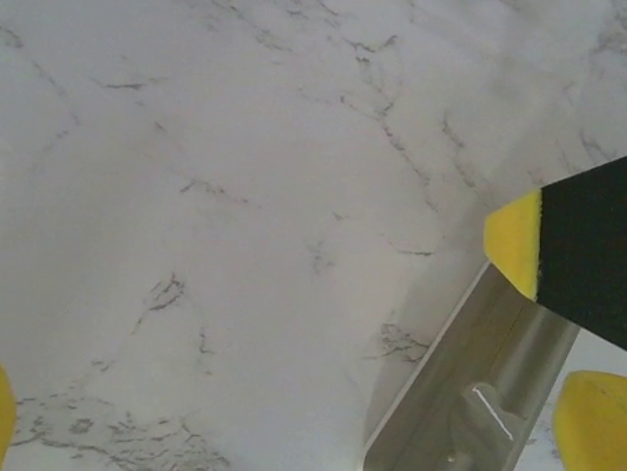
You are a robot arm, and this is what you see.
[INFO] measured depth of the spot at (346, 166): 21.6 cm
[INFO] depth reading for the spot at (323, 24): 22.9 cm
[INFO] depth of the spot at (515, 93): 28.4 cm
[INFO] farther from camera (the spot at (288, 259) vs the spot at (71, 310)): the spot at (288, 259)
